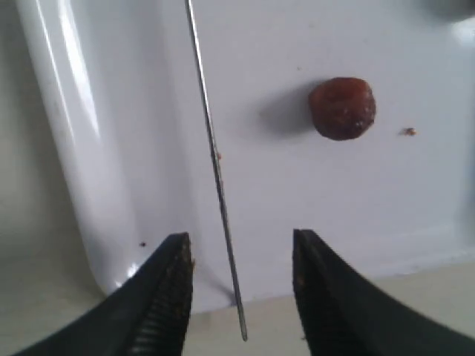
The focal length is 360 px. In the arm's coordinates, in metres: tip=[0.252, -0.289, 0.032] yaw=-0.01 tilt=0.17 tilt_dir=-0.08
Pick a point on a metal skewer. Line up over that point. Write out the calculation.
Metal skewer: pixel (215, 156)
Where the gripper would land: (225, 205)
Gap right in the picture ≈ -0.004 m
Gap up in the picture ≈ 0.022 m
Picture right, in the arm's axes = (cos(yaw), sin(yaw)) = (cos(-0.01), sin(-0.01)) = (1.000, -0.010)
Picture up, in the arm's axes = (-sin(yaw), cos(yaw)) = (0.010, 1.000)
Move = gap right · picture right + gap up · picture up = -0.004 · (1.000, -0.010) + 0.022 · (0.010, 1.000) = (-0.004, 0.022) m
New position = tip + move = (0.252, -0.289) + (-0.004, 0.022) = (0.248, -0.267) m
Length of the move = √((-0.004)² + 0.022²) = 0.022 m
Lined up already (within 0.02 m)? 0.022 ≥ 0.02, so no
